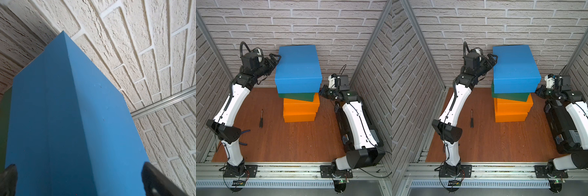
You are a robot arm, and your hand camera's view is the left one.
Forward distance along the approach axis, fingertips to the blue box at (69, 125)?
2.9 cm.
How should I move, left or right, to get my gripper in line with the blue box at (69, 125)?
Left, no doubt.
